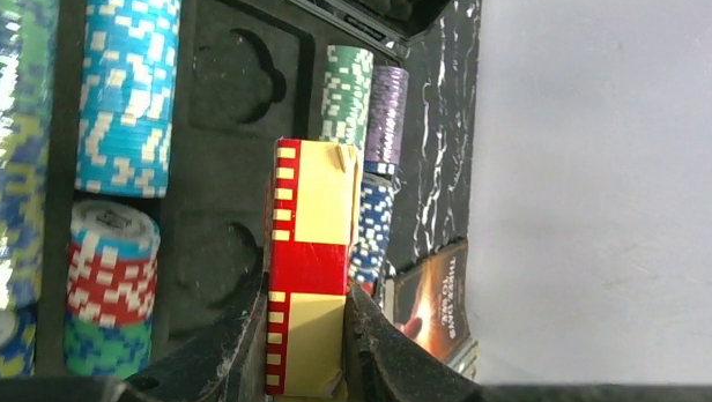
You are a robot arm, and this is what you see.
**Question:** Is the deck @ (310, 240) more distant from the camera than 2 in?
**Answer:** Yes.

**Question:** Given 2 in, is point (284, 263) nearer the camera than that?
**Answer:** No.

**Question:** Tell which is farther away: point (476, 166) or point (646, 123).
**Answer:** Point (476, 166).

**Question:** Which would the camera see as farther away: point (631, 396) or point (66, 221)?
**Answer:** Point (66, 221).

**Question:** How much is the distance from point (631, 396) to the deck @ (310, 240)?
**Answer:** 3.8 in.

